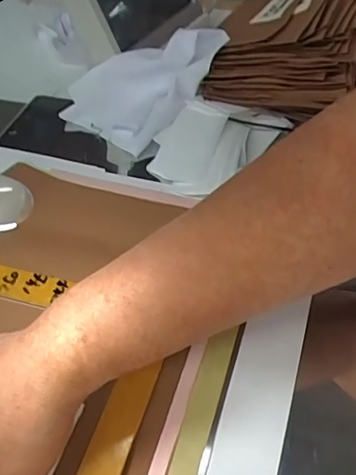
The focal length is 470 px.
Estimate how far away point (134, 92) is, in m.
0.451
